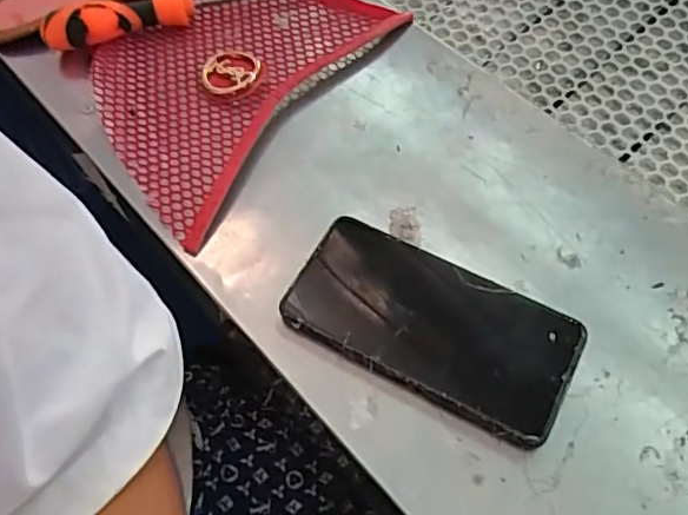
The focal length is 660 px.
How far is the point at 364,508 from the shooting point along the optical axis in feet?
1.647

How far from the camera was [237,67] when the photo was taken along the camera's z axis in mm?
468

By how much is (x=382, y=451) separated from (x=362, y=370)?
0.048 meters

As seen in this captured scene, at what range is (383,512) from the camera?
1.662 feet

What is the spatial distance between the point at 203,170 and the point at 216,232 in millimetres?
60

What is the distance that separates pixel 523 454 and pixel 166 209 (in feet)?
0.863

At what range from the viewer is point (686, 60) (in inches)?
19.35

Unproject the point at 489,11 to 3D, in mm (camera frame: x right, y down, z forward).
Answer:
(121, -204, 529)

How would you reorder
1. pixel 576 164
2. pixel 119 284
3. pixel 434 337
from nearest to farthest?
1. pixel 119 284
2. pixel 434 337
3. pixel 576 164

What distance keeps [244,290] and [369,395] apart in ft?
0.319

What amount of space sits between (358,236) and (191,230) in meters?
0.107

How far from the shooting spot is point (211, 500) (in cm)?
46.1

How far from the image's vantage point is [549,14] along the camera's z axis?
52.3cm

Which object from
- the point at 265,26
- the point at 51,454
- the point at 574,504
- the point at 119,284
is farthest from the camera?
the point at 265,26

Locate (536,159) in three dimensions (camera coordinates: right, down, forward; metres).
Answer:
(0.128, -0.065, 0.428)

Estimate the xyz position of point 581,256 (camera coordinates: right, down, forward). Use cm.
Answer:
(14.6, -0.1, 39.9)

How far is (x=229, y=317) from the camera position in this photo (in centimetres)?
40.2

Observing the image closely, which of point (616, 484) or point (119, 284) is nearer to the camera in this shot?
point (119, 284)

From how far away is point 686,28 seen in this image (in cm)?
50.5

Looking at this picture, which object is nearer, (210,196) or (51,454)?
(51,454)

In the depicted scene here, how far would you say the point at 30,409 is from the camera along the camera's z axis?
0.804ft

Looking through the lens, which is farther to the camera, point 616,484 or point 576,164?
point 576,164

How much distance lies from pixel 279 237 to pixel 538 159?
0.178m
